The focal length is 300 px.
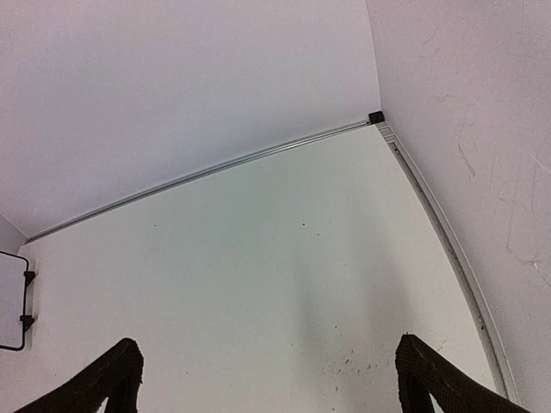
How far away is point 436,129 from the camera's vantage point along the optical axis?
33.8 centimetres

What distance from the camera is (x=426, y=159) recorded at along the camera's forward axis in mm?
397

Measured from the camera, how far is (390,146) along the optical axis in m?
0.486

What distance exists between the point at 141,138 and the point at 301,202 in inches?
14.38

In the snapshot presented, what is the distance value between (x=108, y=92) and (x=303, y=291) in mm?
502

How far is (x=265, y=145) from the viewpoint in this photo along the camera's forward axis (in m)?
0.620

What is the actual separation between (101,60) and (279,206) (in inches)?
16.68

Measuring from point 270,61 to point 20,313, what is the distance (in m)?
0.799

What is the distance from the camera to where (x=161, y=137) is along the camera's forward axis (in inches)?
22.90

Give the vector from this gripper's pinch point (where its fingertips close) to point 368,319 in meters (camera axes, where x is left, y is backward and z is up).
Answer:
(-0.115, -0.224, -0.080)

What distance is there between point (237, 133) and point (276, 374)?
17.89 inches

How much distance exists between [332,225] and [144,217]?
0.391 metres

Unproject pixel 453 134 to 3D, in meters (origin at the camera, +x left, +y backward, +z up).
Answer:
(-0.217, -0.296, 0.086)

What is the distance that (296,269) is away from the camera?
0.396 meters

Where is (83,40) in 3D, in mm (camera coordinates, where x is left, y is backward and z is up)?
(335, -404, 301)

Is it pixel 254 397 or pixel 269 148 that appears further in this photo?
pixel 269 148

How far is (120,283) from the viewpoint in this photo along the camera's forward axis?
0.487 m

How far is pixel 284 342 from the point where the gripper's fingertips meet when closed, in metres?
0.265

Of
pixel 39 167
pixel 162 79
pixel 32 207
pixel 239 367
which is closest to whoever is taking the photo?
pixel 239 367

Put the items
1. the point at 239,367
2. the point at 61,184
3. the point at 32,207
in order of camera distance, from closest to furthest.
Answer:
1. the point at 239,367
2. the point at 61,184
3. the point at 32,207

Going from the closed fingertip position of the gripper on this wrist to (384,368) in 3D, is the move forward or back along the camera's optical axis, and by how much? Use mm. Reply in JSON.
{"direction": "forward", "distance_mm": 181}

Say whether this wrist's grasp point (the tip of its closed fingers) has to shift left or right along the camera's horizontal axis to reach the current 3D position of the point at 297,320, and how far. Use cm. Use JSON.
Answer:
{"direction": "right", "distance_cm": 3.3}

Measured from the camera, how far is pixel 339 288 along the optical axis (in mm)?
357

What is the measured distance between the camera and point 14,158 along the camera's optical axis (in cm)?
56.2

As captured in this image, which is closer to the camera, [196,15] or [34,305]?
[196,15]

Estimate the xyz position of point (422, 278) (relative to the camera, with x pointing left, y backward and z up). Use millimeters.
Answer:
(-188, -325, -87)

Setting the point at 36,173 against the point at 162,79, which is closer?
the point at 162,79
